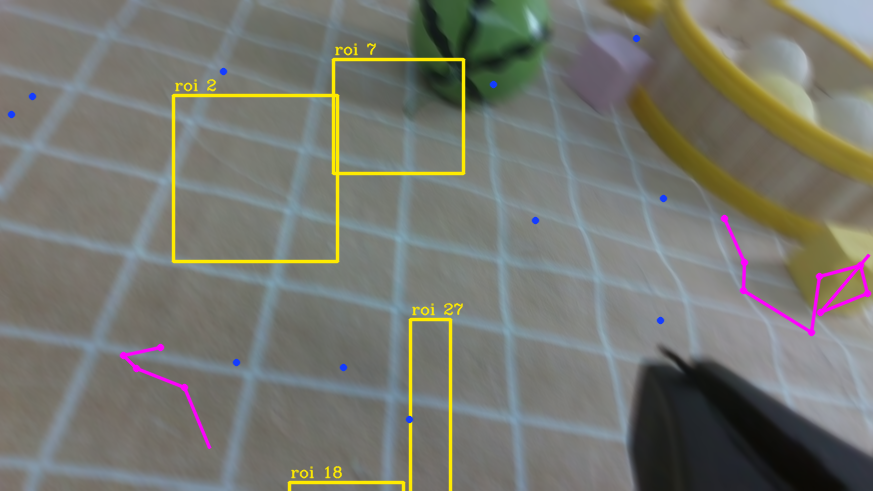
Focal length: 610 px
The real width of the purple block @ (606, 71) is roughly 4.5 cm.
